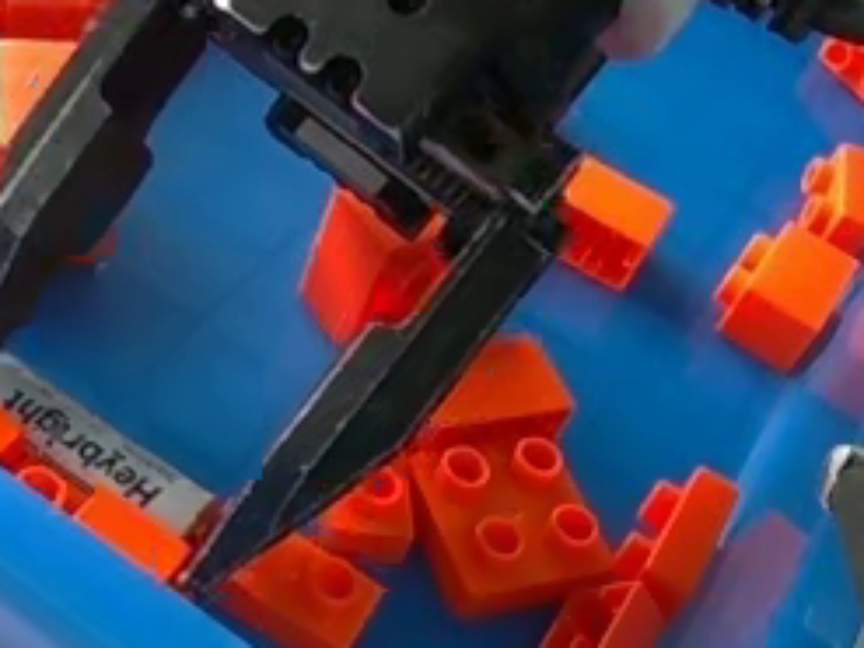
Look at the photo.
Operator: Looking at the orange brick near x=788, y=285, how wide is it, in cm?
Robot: 2.2 cm
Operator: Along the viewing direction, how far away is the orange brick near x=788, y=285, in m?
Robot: 0.280 m
